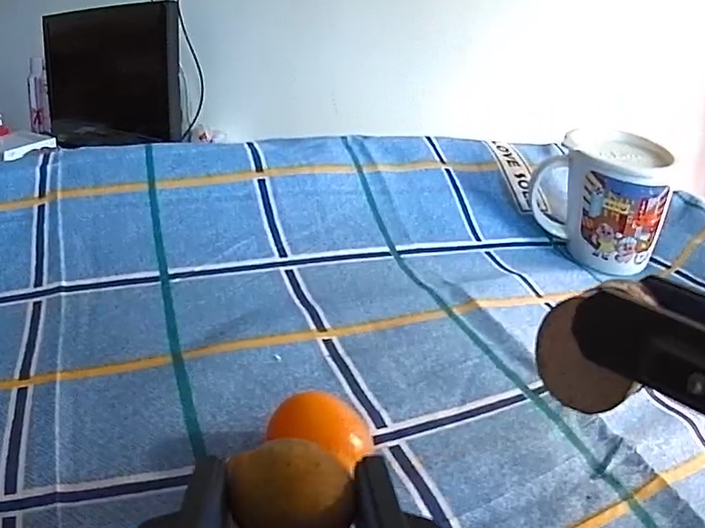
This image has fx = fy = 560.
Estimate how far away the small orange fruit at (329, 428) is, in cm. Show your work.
Physical size ~ 3.7 cm
Edges: (276, 408), (371, 445)
Size in pixels = sqrt((371 - 276)**2 + (445 - 408)**2) = 102 px
Distance = focal length * physical size / size in pixels = 560 * 3.7 / 102 = 20.3 cm
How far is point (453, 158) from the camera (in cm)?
43.9
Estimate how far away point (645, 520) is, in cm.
18.2
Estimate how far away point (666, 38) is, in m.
0.795
